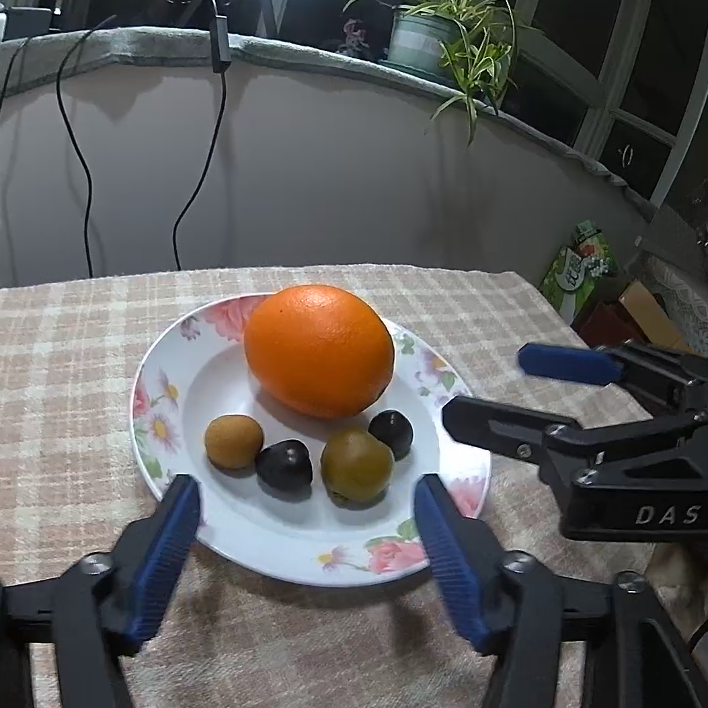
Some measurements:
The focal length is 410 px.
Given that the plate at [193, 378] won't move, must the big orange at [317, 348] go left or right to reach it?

Left.

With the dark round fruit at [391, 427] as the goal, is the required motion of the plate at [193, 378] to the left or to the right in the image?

Right.

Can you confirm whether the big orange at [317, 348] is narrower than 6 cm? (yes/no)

No.

